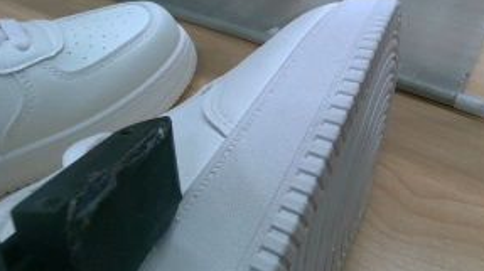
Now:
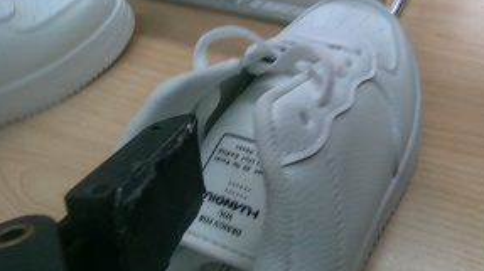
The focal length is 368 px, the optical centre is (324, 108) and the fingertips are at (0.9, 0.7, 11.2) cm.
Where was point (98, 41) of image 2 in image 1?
[156, 85]
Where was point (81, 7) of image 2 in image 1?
[142, 45]
